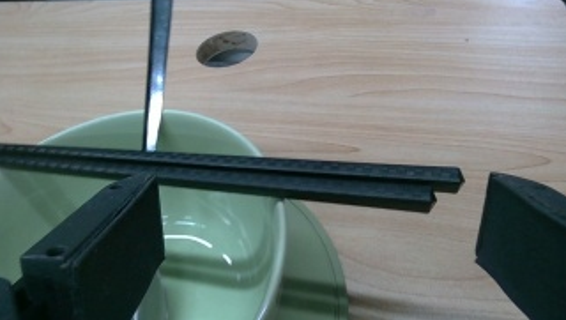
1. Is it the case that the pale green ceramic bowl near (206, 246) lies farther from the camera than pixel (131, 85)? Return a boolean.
false
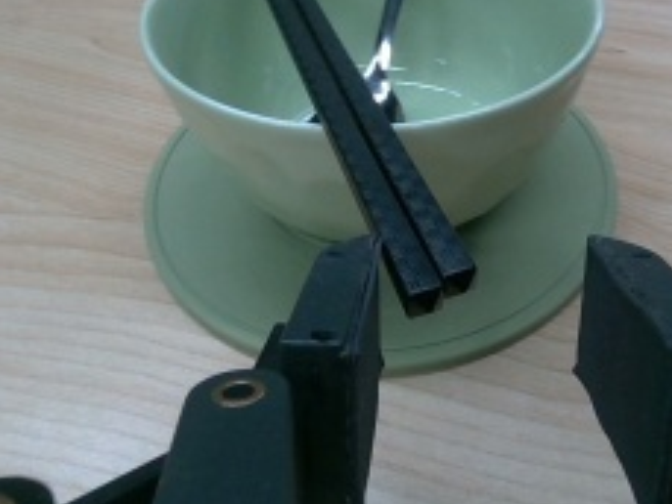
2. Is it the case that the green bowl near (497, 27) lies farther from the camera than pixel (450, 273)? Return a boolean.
true
